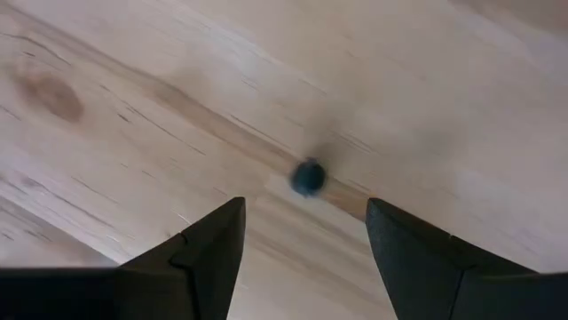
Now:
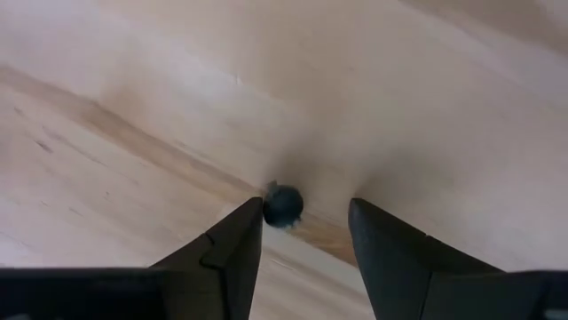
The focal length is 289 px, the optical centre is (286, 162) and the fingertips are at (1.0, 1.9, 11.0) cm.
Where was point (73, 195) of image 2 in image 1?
[145, 158]
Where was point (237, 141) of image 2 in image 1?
[284, 118]
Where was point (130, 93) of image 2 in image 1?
[197, 76]
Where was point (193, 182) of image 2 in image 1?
[245, 152]
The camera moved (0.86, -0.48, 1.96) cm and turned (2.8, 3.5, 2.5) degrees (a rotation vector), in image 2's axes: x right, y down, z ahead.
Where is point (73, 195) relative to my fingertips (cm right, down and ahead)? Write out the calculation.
Same point in image 1: (145, 158)
Lens distortion: small
Without the rotation = (145, 158) rotated by (-2.8, -3.5, -2.5) degrees = (123, 179)
Parallax in x = 123 - 73 = 50 px
Pixels from centre = 123 - 286 = -163 px
Depth = (focal length * move right - pixels from centre * move ahead) / parallax = (289 * 0.86 - (-163) * 1.96) / 50 = (248.54 - (-319.48)) / 50 = 568.02 / 50 = 11.4 cm
Right of the camera = (x - centre x) * depth / focal length = (73 - 286) * 11.4 / 289 = -8.4 cm
Down from the camera = (y - centre y) * depth / focal length = (195 - 162) * 11.4 / 289 = 1.3 cm
From the fingertips = (right, down, depth) - fingertips = (-8.4, 1.3, 11.4) - (1.0, 1.9, 11.0) = (-9.4, -0.6, 0.4) cm
Would closing now pinch that exact spot? no
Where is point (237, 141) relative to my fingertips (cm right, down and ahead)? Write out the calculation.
Same point in image 1: (284, 118)
Lens distortion: small
Without the rotation = (284, 118) rotated by (-2.8, -3.5, -2.5) degrees = (265, 133)
Parallax in x = 265 - 237 = 28 px
Pixels from centre = 265 - 286 = -21 px
Depth = (focal length * move right - pixels from centre * move ahead) / parallax = (289 * 0.86 - (-21) * 1.96) / 28 = (248.54 - (-41.16)) / 28 = 289.7 / 28 = 10.3 cm
Right of the camera = (x - centre x) * depth / focal length = (237 - 286) * 10.3 / 289 = -1.7 cm
Down from the camera = (y - centre y) * depth / focal length = (141 - 162) * 10.3 / 289 = -0.7 cm
From the fingertips = (right, down, depth) - fingertips = (-1.7, -0.7, 10.3) - (1.0, 1.9, 11.0) = (-2.7, -2.6, -0.7) cm
Would closing now pinch that exact spot? no
